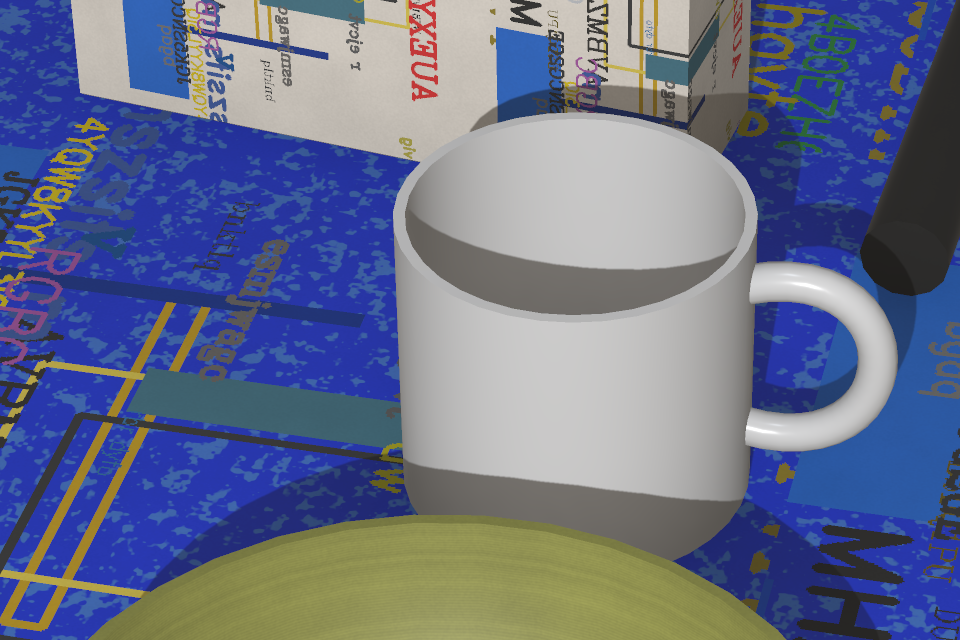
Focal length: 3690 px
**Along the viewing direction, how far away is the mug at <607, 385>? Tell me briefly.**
89.1 centimeters from the camera.

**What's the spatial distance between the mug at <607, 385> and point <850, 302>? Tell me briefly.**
~6.6 centimeters

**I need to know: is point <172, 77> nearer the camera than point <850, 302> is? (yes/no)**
no

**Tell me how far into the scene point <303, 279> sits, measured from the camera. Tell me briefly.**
Depth: 103.2 centimeters.

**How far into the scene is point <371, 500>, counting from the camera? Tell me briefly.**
About 95.4 centimeters.

